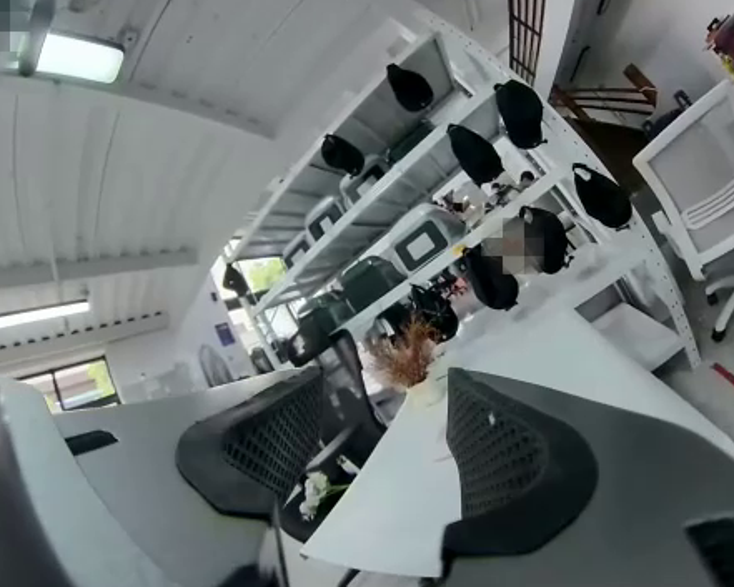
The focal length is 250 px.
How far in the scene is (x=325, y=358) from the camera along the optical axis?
1.238m

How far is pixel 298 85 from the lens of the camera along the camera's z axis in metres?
1.674

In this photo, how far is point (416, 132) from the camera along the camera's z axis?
1064 millimetres

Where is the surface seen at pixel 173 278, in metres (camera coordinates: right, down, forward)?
(-2.779, -0.128, 3.162)

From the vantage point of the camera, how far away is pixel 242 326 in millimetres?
4697

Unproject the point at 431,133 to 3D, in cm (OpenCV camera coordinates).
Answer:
(26.5, -64.3, 87.6)

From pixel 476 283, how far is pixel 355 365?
61.1 centimetres

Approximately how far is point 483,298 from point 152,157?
97.84 inches

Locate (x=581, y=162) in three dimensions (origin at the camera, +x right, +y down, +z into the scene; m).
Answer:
(0.758, -0.433, 0.637)

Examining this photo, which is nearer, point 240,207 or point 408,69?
point 408,69

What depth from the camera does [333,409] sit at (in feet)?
3.886

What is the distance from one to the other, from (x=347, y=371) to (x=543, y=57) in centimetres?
569.9

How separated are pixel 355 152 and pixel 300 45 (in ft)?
4.374

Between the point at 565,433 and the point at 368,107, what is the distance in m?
1.398

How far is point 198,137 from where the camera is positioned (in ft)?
5.258

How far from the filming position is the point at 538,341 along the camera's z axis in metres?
0.639

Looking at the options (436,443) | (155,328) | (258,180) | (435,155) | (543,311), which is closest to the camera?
(436,443)

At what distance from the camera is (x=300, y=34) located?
1.237m

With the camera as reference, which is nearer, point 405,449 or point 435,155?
point 405,449

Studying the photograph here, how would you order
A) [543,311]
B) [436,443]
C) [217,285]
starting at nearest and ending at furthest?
[436,443], [543,311], [217,285]

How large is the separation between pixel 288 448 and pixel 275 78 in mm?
2353

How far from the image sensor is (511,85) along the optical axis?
62.7cm

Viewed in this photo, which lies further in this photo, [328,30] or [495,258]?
[328,30]
